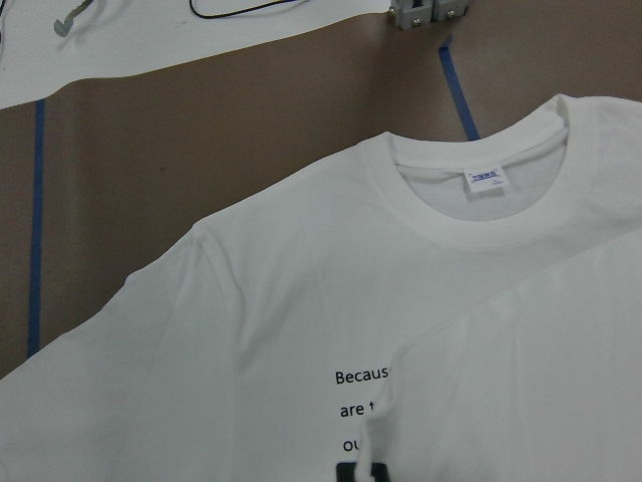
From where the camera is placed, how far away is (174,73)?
461 mm

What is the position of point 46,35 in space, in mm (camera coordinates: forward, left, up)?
(648, 387, 286)

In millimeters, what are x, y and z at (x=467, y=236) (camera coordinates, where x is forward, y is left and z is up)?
(370, -116, 2)

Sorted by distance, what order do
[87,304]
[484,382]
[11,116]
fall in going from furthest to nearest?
[11,116], [87,304], [484,382]

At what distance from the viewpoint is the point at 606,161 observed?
1.242ft

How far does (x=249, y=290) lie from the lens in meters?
0.374

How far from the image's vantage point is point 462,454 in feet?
0.918

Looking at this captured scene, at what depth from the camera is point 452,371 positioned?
301 millimetres

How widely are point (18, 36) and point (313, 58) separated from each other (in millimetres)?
483

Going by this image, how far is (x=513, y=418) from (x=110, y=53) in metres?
0.636

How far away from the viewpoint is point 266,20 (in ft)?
2.004

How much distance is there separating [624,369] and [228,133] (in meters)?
0.368

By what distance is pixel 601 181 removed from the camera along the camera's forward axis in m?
0.373

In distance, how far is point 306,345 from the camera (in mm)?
353

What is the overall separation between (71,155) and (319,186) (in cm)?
24.3

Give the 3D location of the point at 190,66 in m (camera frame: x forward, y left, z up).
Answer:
(0.462, 0.132, 0.172)

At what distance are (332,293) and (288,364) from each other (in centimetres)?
6.3

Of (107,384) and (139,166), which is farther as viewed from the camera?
(139,166)

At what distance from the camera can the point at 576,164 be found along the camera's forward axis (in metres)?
0.381

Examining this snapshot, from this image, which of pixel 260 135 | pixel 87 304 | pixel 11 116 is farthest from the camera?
pixel 11 116

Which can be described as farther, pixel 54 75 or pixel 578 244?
pixel 54 75

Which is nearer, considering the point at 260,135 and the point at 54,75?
the point at 260,135

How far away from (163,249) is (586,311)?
0.336m
